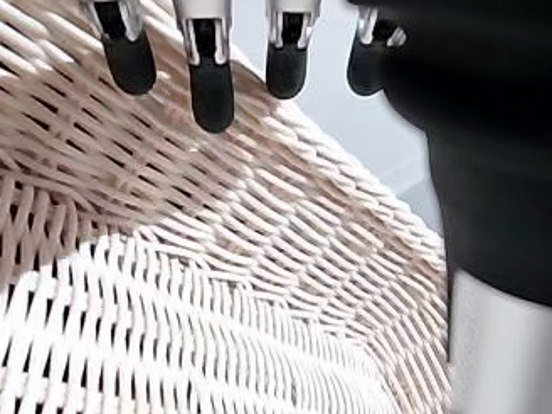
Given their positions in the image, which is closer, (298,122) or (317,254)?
(298,122)

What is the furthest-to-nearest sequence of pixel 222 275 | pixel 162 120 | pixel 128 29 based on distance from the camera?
pixel 222 275
pixel 162 120
pixel 128 29

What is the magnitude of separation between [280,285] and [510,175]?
17.3 cm

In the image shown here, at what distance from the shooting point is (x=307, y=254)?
22.0 centimetres

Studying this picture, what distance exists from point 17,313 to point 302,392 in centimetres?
12.1

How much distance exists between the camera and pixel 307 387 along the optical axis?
0.212 metres

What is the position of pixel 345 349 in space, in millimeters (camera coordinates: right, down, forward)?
(33, 68, 254)

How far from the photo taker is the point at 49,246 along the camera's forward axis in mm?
142

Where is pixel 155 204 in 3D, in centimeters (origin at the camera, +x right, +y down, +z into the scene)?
(-4.1, -0.1, 17.3)

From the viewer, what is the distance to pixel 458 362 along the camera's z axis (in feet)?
0.243

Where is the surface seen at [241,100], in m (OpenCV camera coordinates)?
(-0.011, -0.033, 0.163)

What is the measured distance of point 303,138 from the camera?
0.181 metres

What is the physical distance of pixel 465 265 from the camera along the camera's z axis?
0.065 m

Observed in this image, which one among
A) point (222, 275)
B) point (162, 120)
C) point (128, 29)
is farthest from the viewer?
point (222, 275)

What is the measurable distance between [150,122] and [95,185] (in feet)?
0.088

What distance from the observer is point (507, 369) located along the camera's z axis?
0.067 metres

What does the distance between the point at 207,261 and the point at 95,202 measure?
52 mm

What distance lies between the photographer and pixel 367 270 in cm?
24.1

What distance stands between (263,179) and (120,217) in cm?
5.1

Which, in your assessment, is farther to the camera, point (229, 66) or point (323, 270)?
point (323, 270)

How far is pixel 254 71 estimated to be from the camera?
16.1 centimetres

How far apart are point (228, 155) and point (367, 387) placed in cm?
14.3

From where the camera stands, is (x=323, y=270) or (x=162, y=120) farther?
(x=323, y=270)
